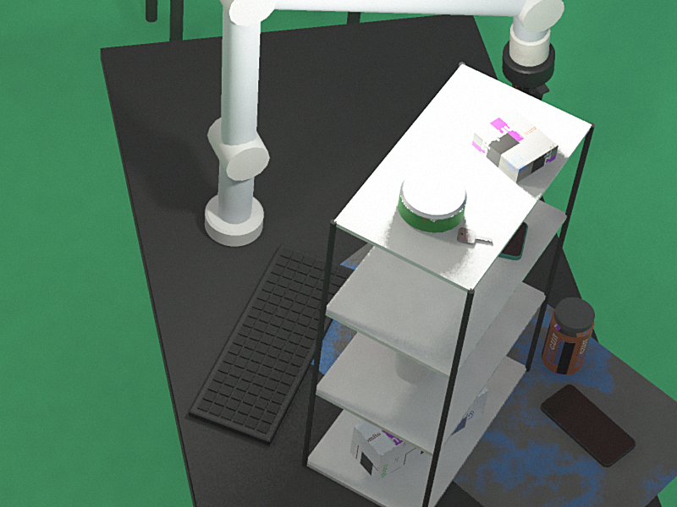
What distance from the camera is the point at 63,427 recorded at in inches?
147.55

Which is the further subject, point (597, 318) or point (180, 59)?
point (597, 318)

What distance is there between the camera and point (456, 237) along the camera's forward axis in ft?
7.842

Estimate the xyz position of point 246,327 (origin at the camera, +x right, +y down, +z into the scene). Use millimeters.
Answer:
(-141, 113, 2941)

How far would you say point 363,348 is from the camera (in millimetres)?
2720

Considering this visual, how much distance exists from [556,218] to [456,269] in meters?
0.353

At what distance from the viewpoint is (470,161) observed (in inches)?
97.43

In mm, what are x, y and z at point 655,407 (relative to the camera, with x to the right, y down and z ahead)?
(483, 235, 2927)

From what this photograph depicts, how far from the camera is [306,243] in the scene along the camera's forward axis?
3.082 metres

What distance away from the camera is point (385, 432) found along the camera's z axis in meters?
2.767

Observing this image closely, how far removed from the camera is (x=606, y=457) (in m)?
2.851

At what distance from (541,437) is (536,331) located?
159 millimetres

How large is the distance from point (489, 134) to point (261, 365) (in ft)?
2.026

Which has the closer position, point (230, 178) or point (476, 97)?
point (476, 97)

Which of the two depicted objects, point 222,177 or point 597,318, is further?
point 597,318

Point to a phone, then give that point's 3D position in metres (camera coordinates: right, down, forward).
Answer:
(588, 425), at (0.376, 0.259, 2.886)

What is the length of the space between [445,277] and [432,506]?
1.780ft

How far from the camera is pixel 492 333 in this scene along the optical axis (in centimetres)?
275.6

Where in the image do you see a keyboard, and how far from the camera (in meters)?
(269,347), 2.924 meters
